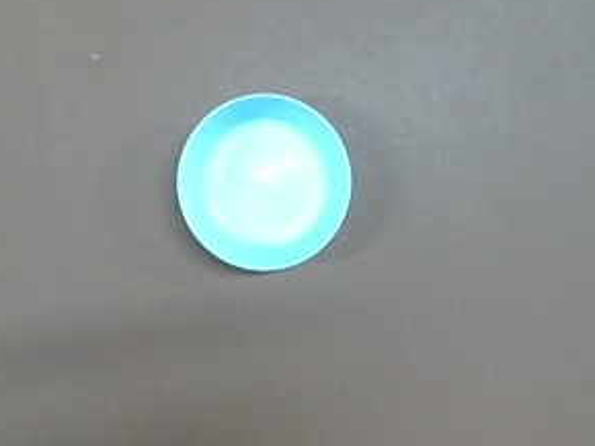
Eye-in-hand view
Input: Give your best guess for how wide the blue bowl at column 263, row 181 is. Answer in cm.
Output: 12.3
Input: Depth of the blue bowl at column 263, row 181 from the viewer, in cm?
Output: 58.0
